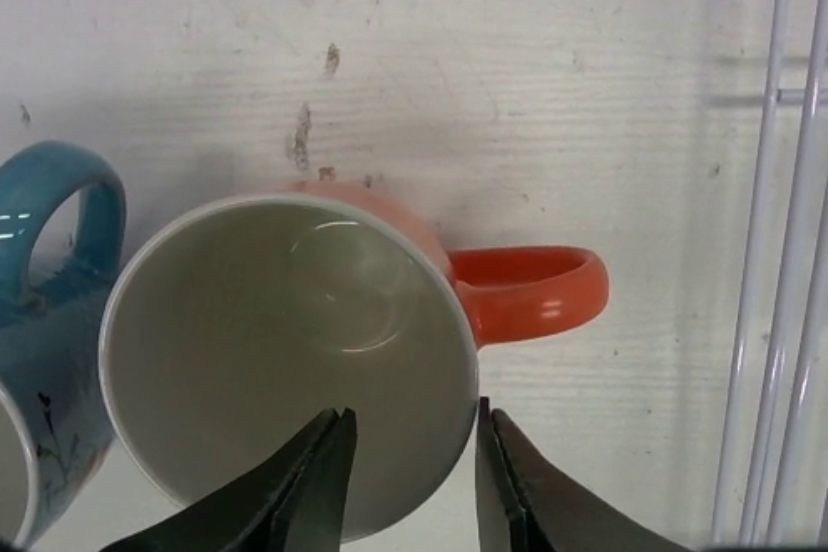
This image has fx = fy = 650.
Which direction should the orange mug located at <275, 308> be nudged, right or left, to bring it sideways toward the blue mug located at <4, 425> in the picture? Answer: left
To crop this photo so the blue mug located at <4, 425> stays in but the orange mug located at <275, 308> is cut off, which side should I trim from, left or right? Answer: right
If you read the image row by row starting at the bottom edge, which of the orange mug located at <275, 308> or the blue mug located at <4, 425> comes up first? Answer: the blue mug
